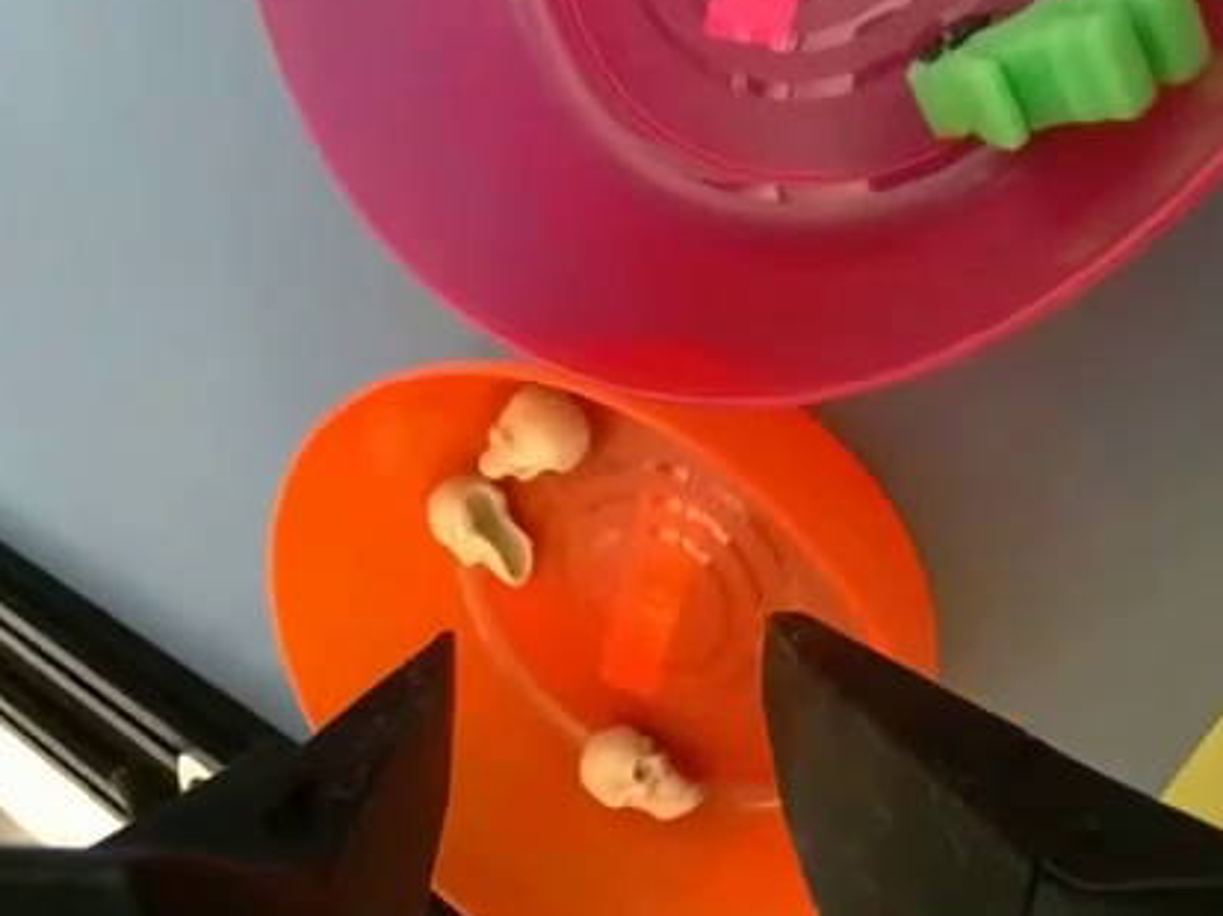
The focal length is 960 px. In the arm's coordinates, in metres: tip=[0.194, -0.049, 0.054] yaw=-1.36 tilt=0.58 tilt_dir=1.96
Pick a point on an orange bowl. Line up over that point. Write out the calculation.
Orange bowl: pixel (716, 515)
Where the gripper would land: (774, 466)
Error right in the picture ≈ -0.008 m
Error up in the picture ≈ -0.010 m
Picture right, in the arm's axes = (cos(yaw), sin(yaw)) = (cos(-1.36), sin(-1.36)) = (0.209, -0.978)
Picture up, in the arm's axes = (-sin(yaw), cos(yaw)) = (0.978, 0.209)
Move = error right × picture right + error up × picture up = -0.008 × (0.209, -0.978) + (-0.010) × (0.978, 0.209) = (-0.011, 0.006) m
Goal = tip + move = (0.194, -0.049) + (-0.011, 0.006) = (0.183, -0.043) m
Distance to move = √((-0.011)² + 0.006²) = 0.013 m
Lined up before the move (within 0.02 m)? 0.013 < 0.02, so yes
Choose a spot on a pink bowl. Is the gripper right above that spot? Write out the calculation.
Pink bowl: pixel (677, 202)
Where the gripper would land: (774, 466)
Error right in the picture ≈ -0.017 m
Error up in the picture ≈ 0.043 m
Picture right, in the arm's axes = (cos(yaw), sin(yaw)) = (cos(-1.36), sin(-1.36)) = (0.209, -0.978)
Picture up, in the arm's axes = (-sin(yaw), cos(yaw)) = (0.978, 0.209)
Move = error right × picture right + error up × picture up = -0.017 × (0.209, -0.978) + 0.043 × (0.978, 0.209) = (0.039, 0.026) m
Goal = tip + move = (0.194, -0.049) + (0.039, 0.026) = (0.233, -0.023) m
Distance to move = √(0.039² + 0.026²) = 0.047 m
Lined up (within 0.02 m)? 0.047 ≥ 0.02, so no
